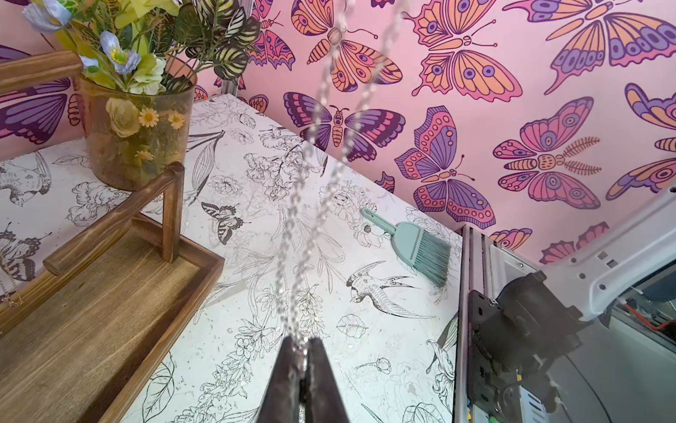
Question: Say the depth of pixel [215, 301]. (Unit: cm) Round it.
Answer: 37 centimeters

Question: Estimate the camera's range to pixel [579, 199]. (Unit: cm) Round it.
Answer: 64 centimeters

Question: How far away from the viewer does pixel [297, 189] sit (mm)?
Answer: 597 millimeters

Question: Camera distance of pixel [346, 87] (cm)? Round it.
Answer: 70 centimeters

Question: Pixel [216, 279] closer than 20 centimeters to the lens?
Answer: No

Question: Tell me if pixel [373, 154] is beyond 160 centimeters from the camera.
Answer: No

